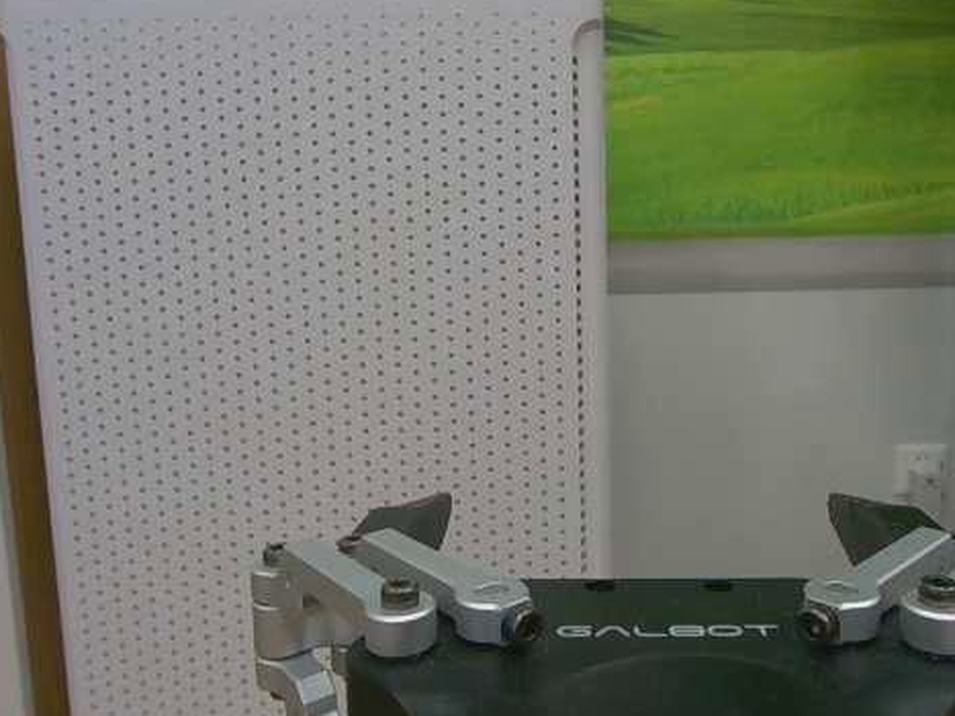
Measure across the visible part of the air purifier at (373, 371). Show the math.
True span ≈ 55.2 cm
Opposite edges: (37, 377), (606, 368)
Span in pixels = √((606 − 37)² + (377 − 368)²) = 569 px
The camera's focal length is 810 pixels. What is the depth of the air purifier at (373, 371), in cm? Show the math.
Depth = focal length × true span / span in pixels = 810 × 55.2 / 569 = 78.6 cm
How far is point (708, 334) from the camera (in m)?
1.309
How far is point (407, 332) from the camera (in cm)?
77.1
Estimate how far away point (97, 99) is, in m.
0.743
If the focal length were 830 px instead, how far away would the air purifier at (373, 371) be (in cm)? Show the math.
Depth = focal length × true span / span in pixels = 830 × 55.2 / 569 = 80.5 cm
